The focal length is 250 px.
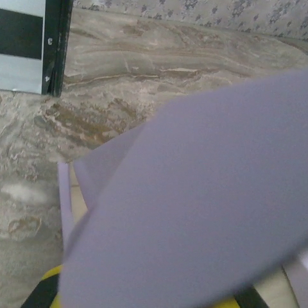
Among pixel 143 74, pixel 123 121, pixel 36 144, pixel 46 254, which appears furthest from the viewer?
pixel 143 74

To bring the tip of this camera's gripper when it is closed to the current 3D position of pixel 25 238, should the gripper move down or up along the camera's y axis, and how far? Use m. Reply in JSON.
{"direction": "down", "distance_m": 0.025}

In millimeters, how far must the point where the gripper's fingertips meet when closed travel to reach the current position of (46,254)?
113

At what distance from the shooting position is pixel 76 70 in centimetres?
27.8

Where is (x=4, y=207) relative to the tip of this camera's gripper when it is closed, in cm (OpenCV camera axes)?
(-10.5, 0.4, 8.5)

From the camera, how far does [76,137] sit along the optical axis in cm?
23.2

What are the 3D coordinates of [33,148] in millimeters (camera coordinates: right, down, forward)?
(-103, -5, 210)

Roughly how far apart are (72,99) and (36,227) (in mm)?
133

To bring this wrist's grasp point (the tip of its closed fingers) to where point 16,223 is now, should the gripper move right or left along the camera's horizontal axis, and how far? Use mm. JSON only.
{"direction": "left", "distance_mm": 95}

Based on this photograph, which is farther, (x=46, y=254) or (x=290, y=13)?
(x=290, y=13)

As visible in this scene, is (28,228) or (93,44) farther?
(93,44)

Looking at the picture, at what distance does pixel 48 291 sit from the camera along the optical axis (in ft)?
0.180

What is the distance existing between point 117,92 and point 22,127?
0.111 meters

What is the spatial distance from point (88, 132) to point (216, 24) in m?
0.400

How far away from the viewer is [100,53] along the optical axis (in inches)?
12.13

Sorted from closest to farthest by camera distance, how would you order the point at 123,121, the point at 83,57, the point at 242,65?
the point at 123,121, the point at 83,57, the point at 242,65

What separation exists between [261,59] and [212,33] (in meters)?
0.103

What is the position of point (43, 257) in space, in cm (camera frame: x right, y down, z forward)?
(-7.8, 7.2, 17.1)

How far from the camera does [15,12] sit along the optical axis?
173 mm

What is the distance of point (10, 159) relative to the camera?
19.8 centimetres

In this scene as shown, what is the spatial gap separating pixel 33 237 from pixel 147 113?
0.170 m

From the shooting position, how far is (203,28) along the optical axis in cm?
44.8

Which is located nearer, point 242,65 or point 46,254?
point 46,254

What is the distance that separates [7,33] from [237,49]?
1.266 ft

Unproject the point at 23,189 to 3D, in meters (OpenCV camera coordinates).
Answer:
(-0.102, 0.027, 0.189)

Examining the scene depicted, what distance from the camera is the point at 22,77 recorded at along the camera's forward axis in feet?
0.725

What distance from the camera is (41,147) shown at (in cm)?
21.3
